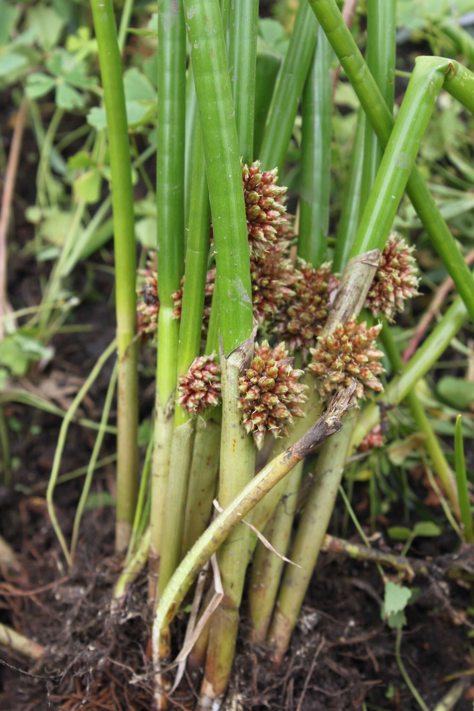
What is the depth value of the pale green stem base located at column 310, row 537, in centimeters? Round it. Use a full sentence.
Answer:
The pale green stem base located at column 310, row 537 appears at a camera distance of 15 cm.
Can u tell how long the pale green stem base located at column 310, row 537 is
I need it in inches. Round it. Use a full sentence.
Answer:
The longest measurement of the pale green stem base located at column 310, row 537 is around 2 in.
